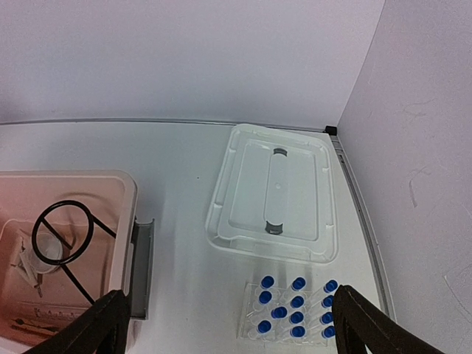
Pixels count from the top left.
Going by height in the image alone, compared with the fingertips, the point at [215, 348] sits lower.
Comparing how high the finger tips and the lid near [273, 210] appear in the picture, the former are lower.
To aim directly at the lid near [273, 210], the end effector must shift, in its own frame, down.
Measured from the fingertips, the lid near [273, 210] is 339 mm away.
